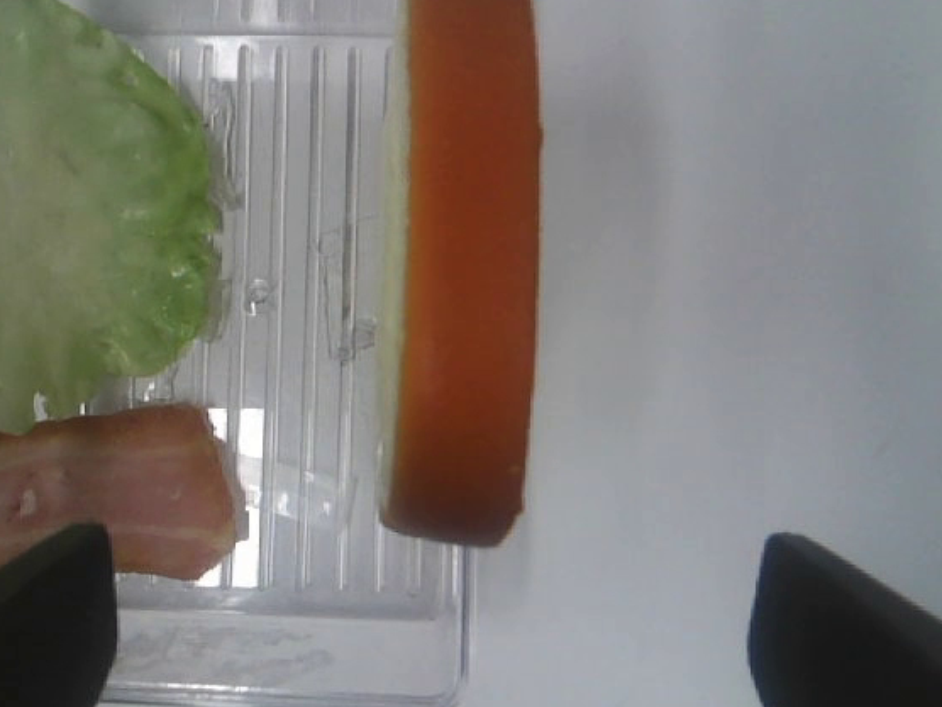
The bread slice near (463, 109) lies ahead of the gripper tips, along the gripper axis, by 1.3 cm.
